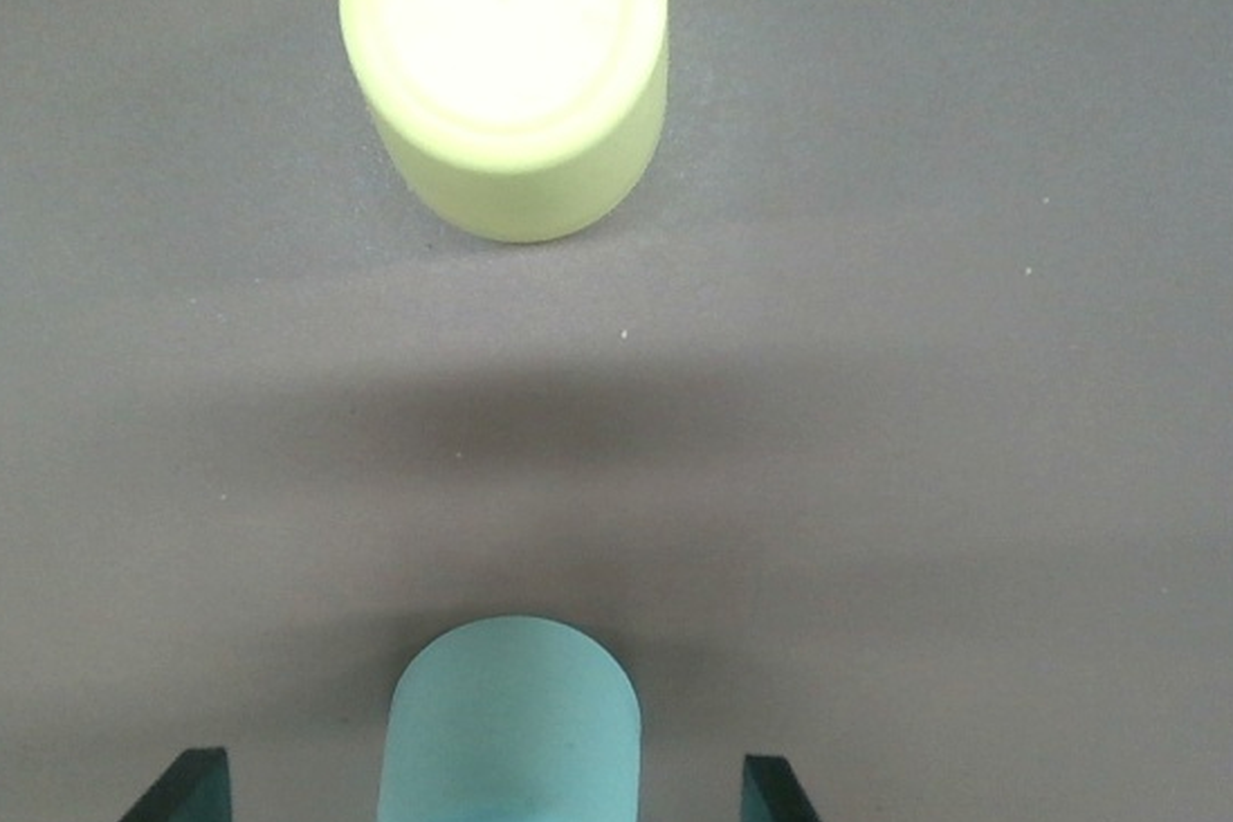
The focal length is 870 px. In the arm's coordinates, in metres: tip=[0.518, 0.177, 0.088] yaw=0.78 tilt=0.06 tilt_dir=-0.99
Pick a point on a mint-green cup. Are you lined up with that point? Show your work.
Mint-green cup: pixel (513, 737)
Going straight down, the gripper lands at: (514, 617)
Error right in the picture: about 0.001 m
Error up in the picture: about -0.011 m
Picture right, in the arm's axes = (cos(yaw), sin(yaw)) = (cos(0.78), sin(0.78)) = (0.711, 0.703)
Picture up, in the arm's axes = (-sin(yaw), cos(yaw)) = (-0.703, 0.711)
Move = error right * picture right + error up * picture up = 0.001 * (0.711, 0.703) + (-0.011) * (-0.703, 0.711) = (0.008, -0.007) m
New position = tip + move = (0.518, 0.177) + (0.008, -0.007) = (0.526, 0.170) m
Distance to move = sqrt(0.008^2 + (-0.007)^2) = 0.011 m
Lined up (within 0.02 m)? 0.011 < 0.02, so yes
